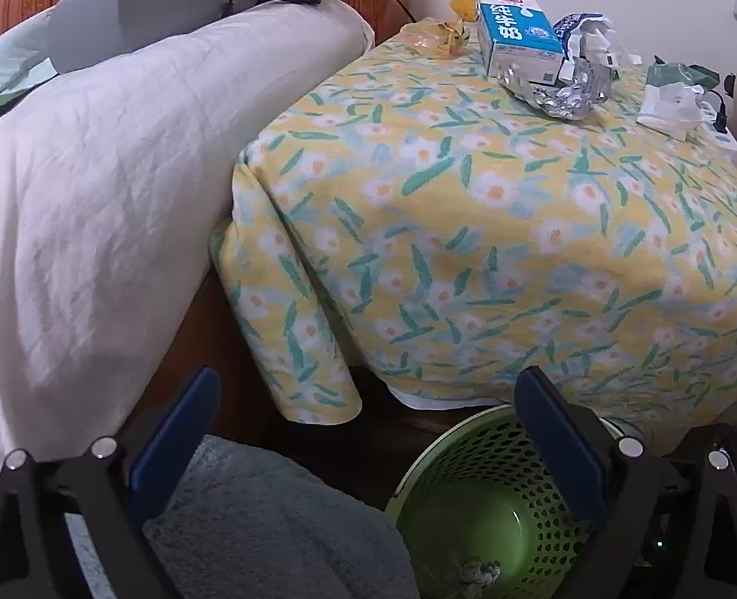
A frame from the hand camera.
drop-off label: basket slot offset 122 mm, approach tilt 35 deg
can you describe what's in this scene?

a yellow flowery cloth covers a surface with a blue and white carton and some crumpled packaging on top. to the left is something draped in white fabric, and a green basket with holes sits on the floor below. dark gripper parts show at the bottom corners, with a fuzzy grey-blue fabric between them.

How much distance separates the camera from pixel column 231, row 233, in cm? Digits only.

18.9

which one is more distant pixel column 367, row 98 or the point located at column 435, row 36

point located at column 435, row 36

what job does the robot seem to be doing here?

it looks like it could be clearing the crumpled packaging into the green basket, though nothing is being held right now.

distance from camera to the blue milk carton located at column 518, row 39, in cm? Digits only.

22.1

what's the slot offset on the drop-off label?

122 mm

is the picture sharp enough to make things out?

yeah, it's a bit soft and grainy but the main objects are easy to make out.

